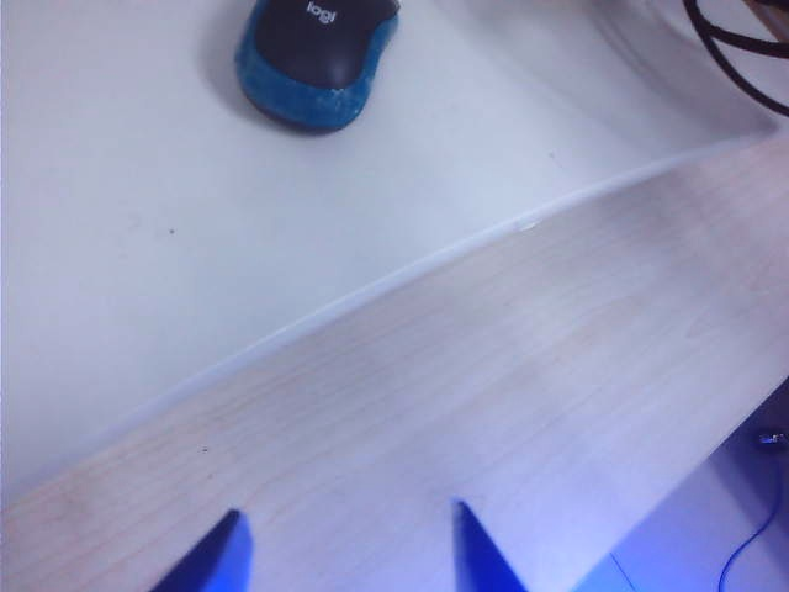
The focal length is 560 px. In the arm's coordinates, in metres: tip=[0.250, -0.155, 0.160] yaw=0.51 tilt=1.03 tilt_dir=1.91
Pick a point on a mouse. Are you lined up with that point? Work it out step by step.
Mouse: pixel (308, 54)
Spot straight below the gripper: (269, 566)
Error right in the image ≈ -0.017 m, ignoring height (the point only appears right of the landing spot because of the viewpoint)
Error up in the image ≈ 0.172 m
Image right, in the arm's axes = (cos(yaw), sin(yaw)) = (cos(0.51), sin(0.51)) = (0.873, 0.488)
Image up, in the arm's axes = (-sin(yaw), cos(yaw)) = (-0.488, 0.873)
Move = error right * image right + error up * image up = -0.017 * (0.873, 0.488) + 0.172 * (-0.488, 0.873) = (-0.099, 0.142) m
Goal = tip + move = (0.250, -0.155) + (-0.099, 0.142) = (0.151, -0.013) m
Distance to move = sqrt((-0.099)^2 + 0.142^2) = 0.173 m
Lined up (within 0.02 m)? 0.173 >= 0.02, so no
